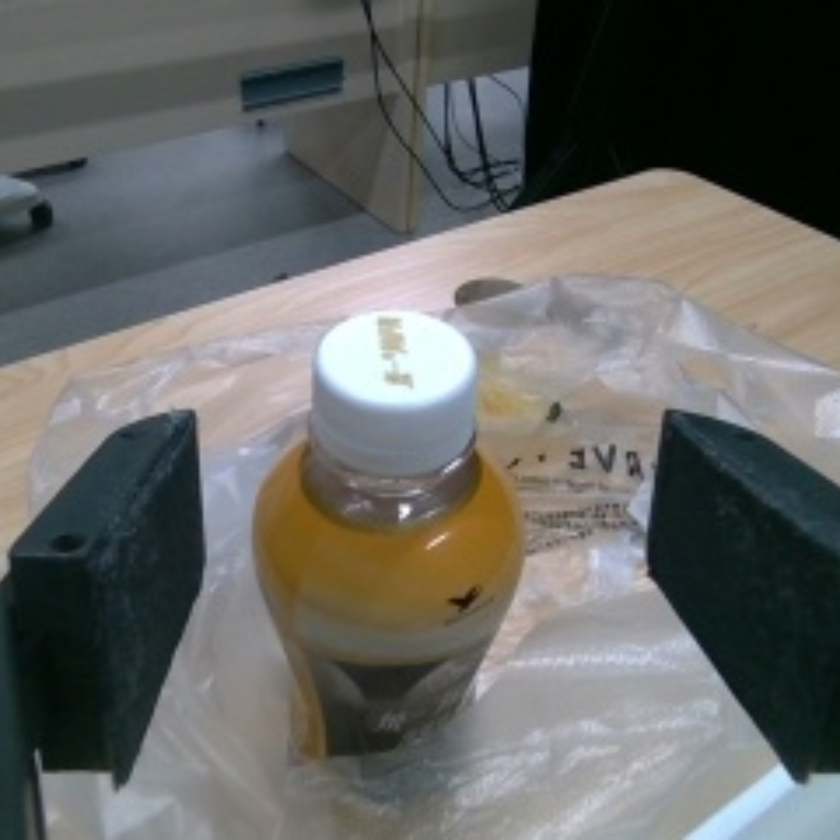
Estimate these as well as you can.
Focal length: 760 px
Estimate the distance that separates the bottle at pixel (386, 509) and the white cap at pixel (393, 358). 28 mm
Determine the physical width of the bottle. 54 mm
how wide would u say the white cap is 28 mm
